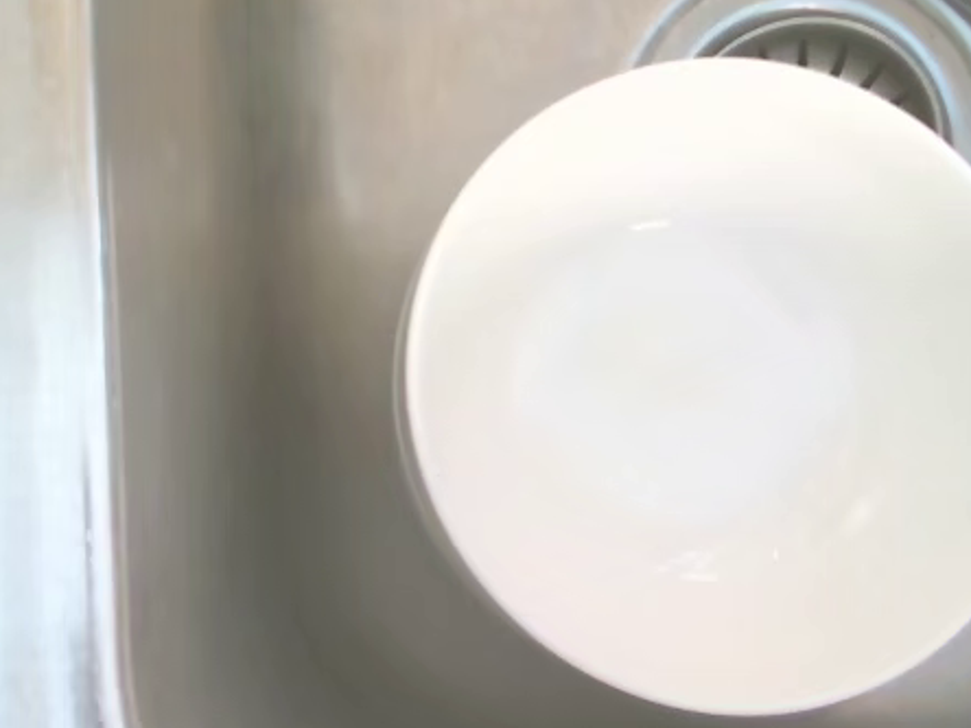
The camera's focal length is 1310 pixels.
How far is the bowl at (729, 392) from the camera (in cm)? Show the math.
Physical span ≈ 15.8 cm
Edge pixels: (730, 60), (730, 713)
Apparent span = 713 − 60 = 653 px
Distance from the camera = focal length × physical span / apparent span = 1310 × 15.8 / 653 = 31.7 cm
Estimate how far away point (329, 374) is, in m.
0.428
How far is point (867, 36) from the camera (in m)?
0.433
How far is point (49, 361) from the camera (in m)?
0.222
